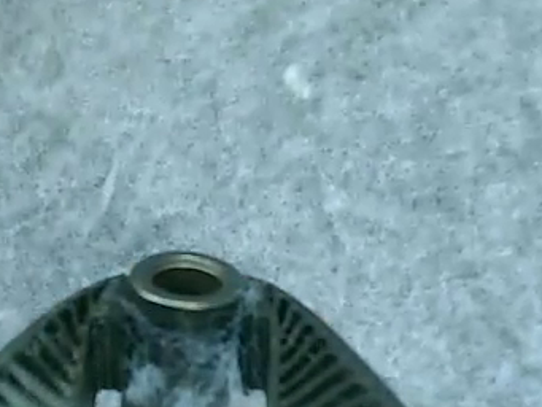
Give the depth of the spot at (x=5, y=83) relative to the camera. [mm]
That's 189 millimeters.
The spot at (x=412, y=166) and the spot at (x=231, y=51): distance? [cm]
Straight line: 5.2 centimeters.
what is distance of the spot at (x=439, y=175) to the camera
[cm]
Maybe 16.3 centimeters.
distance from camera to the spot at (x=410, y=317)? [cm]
16.3 centimeters from the camera.
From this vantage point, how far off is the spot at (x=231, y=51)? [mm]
Depth: 176 millimeters.
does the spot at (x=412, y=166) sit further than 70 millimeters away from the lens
yes
